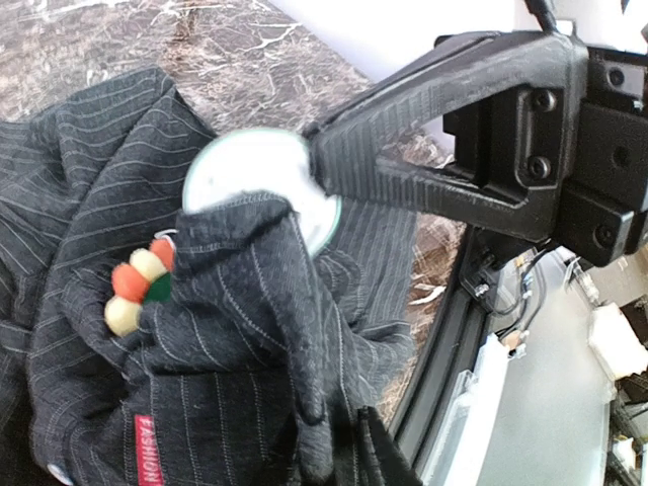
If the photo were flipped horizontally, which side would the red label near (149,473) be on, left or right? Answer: Right.
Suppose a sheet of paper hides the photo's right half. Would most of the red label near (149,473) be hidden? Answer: No.
